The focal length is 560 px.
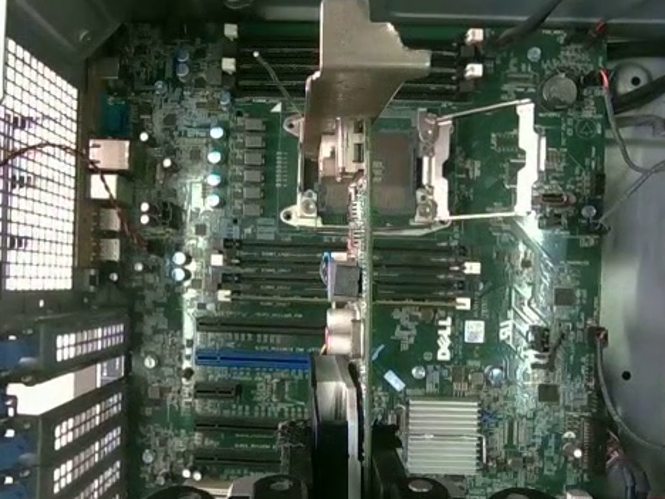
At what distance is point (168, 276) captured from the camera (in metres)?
0.34

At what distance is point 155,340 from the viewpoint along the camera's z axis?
0.34m

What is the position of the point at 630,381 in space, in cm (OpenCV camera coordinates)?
(18.5, 8.2, 34.8)

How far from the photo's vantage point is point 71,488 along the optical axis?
0.26 m

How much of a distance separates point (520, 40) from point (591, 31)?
0.04 metres

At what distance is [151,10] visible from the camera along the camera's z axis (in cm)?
33.4

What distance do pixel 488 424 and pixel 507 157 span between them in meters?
0.16

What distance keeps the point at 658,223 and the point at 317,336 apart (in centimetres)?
22.4

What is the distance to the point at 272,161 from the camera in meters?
0.34

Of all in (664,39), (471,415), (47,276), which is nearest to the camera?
(47,276)

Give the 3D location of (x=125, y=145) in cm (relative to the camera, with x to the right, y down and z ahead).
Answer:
(-11.7, -5.9, 31.5)

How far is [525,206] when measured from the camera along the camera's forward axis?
0.29 m

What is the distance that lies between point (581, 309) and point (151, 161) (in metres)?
0.28

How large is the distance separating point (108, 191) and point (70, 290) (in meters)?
0.06

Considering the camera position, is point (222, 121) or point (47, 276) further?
point (222, 121)

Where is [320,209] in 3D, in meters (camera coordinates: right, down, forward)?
(-0.008, -0.024, 0.339)

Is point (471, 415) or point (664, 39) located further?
point (664, 39)

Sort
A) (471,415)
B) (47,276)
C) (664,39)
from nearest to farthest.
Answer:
(47,276) < (471,415) < (664,39)

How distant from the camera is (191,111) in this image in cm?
34.6

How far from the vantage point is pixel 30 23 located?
0.25 m

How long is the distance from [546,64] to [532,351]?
173mm

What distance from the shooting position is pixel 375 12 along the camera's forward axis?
34.0cm
